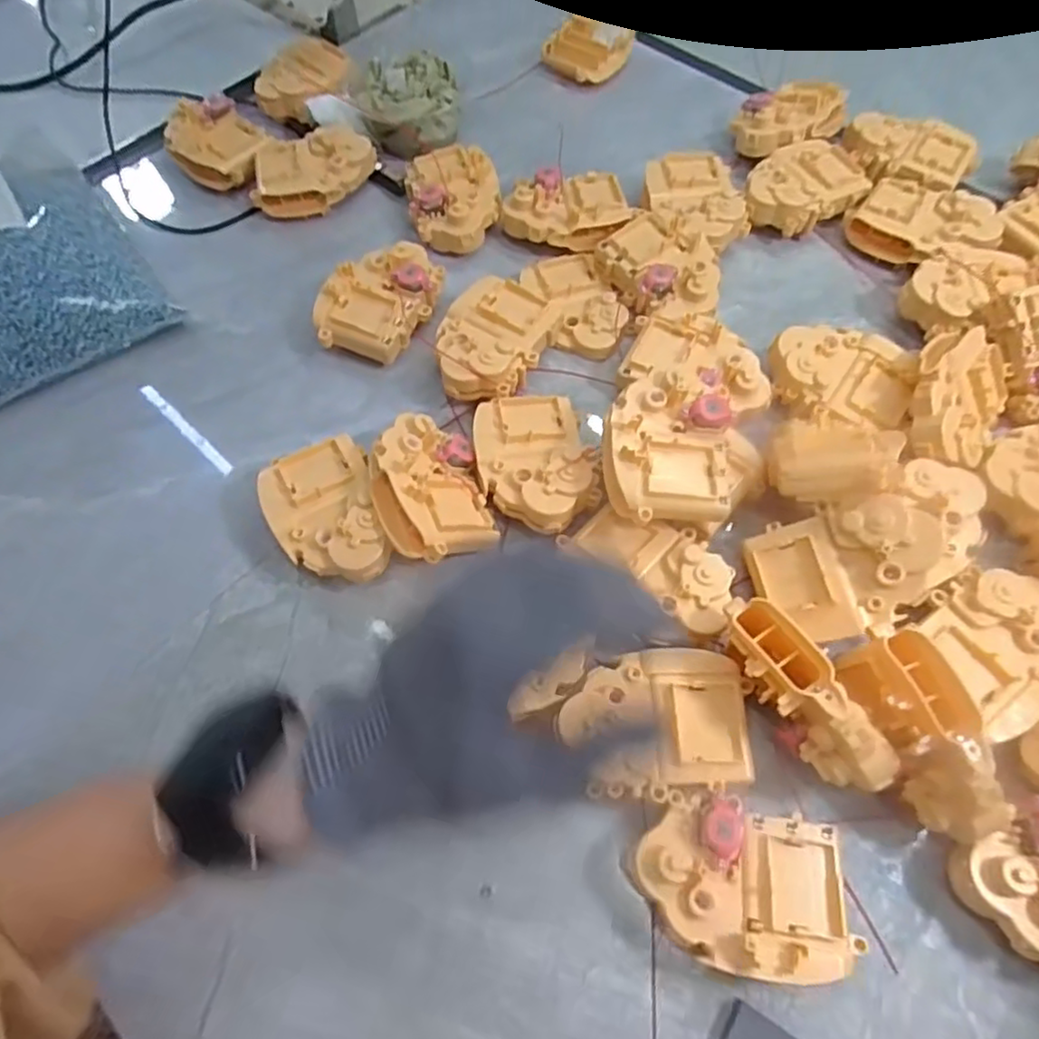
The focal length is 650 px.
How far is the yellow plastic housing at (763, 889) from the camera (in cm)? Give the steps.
Opposite edges: (629, 877), (843, 877)
Physical size ≈ 10.3 cm
Size in the image = 843 - 629 = 214 px
Depth = focal length · physical size / size in the image = 650 · 10.3 / 214 = 31.3 cm
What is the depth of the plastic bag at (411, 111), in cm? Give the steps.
Opposite edges: (350, 95), (459, 95)
Physical size ≈ 9.4 cm
Size in the image = 459 - 350 = 109 px
Depth = focal length · physical size / size in the image = 650 · 9.4 / 109 = 56.1 cm
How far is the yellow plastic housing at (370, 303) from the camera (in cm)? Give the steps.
Opposite edges: (416, 242), (329, 348)
Physical size ≈ 10.1 cm
Size in the image = √((416 - 329)² + (348 - 242)²) = 137 px
Depth = focal length · physical size / size in the image = 650 · 10.1 / 137 = 47.9 cm
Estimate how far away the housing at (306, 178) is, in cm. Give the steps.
Opposite edges: (251, 191), (377, 161)
Physical size ≈ 10.9 cm
Size in the image = √((377 - 251)² + (191 - 161)²) = 130 px
Depth = focal length · physical size / size in the image = 650 · 10.9 / 130 = 54.5 cm
